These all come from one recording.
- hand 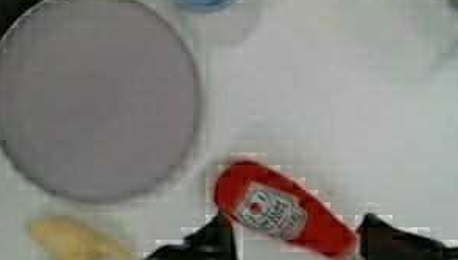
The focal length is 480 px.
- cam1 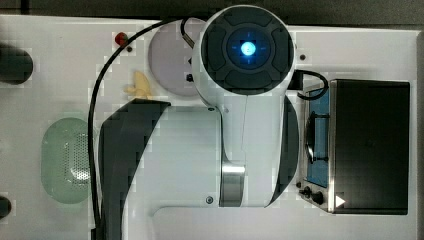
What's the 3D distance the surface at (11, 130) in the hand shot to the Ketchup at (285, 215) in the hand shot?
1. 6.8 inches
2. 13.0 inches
2
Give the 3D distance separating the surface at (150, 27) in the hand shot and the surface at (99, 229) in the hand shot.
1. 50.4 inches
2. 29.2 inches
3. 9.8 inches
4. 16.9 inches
3
